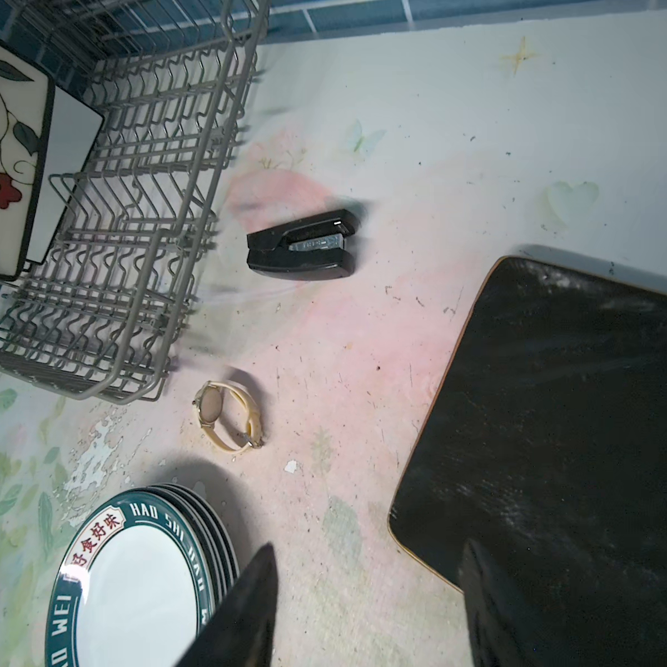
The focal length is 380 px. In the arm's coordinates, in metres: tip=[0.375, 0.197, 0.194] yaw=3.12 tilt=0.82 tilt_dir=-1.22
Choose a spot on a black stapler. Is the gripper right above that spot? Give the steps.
Black stapler: at (298, 251)
Spot straight below the gripper: (457, 501)
Error right in the picture ≈ -0.119 m
Error up in the picture ≈ 0.183 m
Picture right, in the arm's axes = (cos(yaw), sin(yaw)) = (cos(3.12), sin(3.12)) = (-1.000, 0.022)
Picture up, in the arm's axes = (-sin(yaw), cos(yaw)) = (-0.022, -1.000)
Move = error right × picture right + error up × picture up = -0.119 × (-1.000, 0.022) + 0.183 × (-0.022, -1.000) = (0.115, -0.186) m
New position = tip + move = (0.375, 0.197) + (0.115, -0.186) = (0.490, 0.011) m
Distance to move = √(0.115² + (-0.186)²) = 0.219 m
Lined up (within 0.02 m)? 0.219 ≥ 0.02, so no
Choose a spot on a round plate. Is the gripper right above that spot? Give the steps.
Round plate: at (132, 605)
Spot straight below the gripper: (457, 501)
Error right in the picture ≈ -0.271 m
Error up in the picture ≈ -0.086 m
Picture right, in the arm's axes = (cos(yaw), sin(yaw)) = (cos(3.12), sin(3.12)) = (-1.000, 0.022)
Picture up, in the arm's axes = (-sin(yaw), cos(yaw)) = (-0.022, -1.000)
Move = error right × picture right + error up × picture up = -0.271 × (-1.000, 0.022) + (-0.086) × (-0.022, -1.000) = (0.273, 0.080) m
New position = tip + move = (0.375, 0.197) + (0.273, 0.080) = (0.648, 0.277) m
Distance to move = √(0.273² + 0.080²) = 0.284 m
Lined up (within 0.02 m)? 0.284 ≥ 0.02, so no
